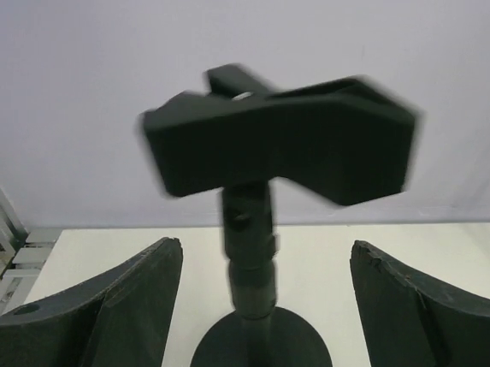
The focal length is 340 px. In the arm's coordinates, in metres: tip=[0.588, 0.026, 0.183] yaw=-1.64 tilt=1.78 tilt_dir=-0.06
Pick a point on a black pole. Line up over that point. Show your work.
Black pole: at (250, 239)
Going straight down, the gripper lands at: (266, 248)
Error right in the picture ~ -0.007 m
Error up in the picture ~ -0.001 m
Picture right, in the arm's axes = (cos(yaw), sin(yaw)) = (cos(-1.64), sin(-1.64)) = (-0.069, -0.998)
Picture up, in the arm's axes = (-sin(yaw), cos(yaw)) = (0.998, -0.069)
Move = error right * picture right + error up * picture up = -0.007 * (-0.069, -0.998) + (-0.001) * (0.998, -0.069) = (-0.001, 0.007) m
Target = tip + move = (0.588, 0.026) + (-0.001, 0.007) = (0.587, 0.033) m
Length of the move = sqrt((-0.001)**2 + 0.007**2) = 0.007 m
Lined up to begin with (within 0.02 m)? 0.007 < 0.02, so yes
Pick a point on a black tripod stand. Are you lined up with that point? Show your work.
Black tripod stand: at (335, 137)
Going straight down, the gripper lands at: (266, 248)
Error right in the picture ~ 0.020 m
Error up in the picture ~ -0.013 m, ignoring height (the point only appears above the landing spot because of the viewpoint)
Picture right, in the arm's axes = (cos(yaw), sin(yaw)) = (cos(-1.64), sin(-1.64)) = (-0.069, -0.998)
Picture up, in the arm's axes = (-sin(yaw), cos(yaw)) = (0.998, -0.069)
Move = error right * picture right + error up * picture up = 0.020 * (-0.069, -0.998) + (-0.013) * (0.998, -0.069) = (-0.014, -0.019) m
Target = tip + move = (0.588, 0.026) + (-0.014, -0.019) = (0.574, 0.007) m
Length of the move = sqrt((-0.014)**2 + (-0.019)**2) = 0.024 m
Lined up (within 0.02 m)? 0.024 >= 0.02, so no
